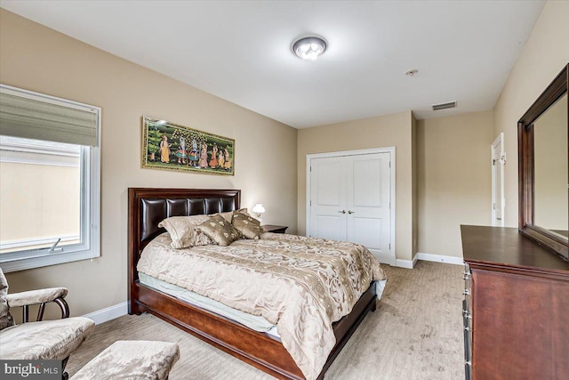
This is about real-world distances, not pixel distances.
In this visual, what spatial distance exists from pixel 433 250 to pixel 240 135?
4.04 metres

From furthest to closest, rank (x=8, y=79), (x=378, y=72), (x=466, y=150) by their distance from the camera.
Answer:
(x=466, y=150) → (x=378, y=72) → (x=8, y=79)

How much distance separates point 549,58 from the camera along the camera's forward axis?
177 cm

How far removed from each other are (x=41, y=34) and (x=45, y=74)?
324mm

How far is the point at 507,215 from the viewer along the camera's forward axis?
3137mm

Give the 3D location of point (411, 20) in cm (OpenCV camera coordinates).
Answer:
(102, -136, 208)

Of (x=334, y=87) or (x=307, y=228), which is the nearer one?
(x=334, y=87)

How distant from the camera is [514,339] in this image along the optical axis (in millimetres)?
1032

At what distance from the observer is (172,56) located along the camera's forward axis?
8.72 feet

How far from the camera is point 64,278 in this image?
2309 millimetres

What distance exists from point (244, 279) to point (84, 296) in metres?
1.71

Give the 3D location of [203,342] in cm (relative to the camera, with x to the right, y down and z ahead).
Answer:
(-70, 130, 221)

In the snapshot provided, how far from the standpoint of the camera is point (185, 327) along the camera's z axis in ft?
7.50

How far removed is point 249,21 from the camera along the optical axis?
2113 mm

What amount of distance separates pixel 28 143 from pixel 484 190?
19.5 feet

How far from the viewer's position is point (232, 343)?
1.97 m

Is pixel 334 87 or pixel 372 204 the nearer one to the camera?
pixel 334 87

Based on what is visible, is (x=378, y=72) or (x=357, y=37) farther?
(x=378, y=72)

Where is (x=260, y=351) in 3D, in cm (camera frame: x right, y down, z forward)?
(-16, 113, 181)

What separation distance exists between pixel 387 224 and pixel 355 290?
2.69m

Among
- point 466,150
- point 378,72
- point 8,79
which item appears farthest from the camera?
point 466,150

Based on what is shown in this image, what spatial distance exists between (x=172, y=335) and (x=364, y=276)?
1.82m

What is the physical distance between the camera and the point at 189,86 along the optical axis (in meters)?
3.38
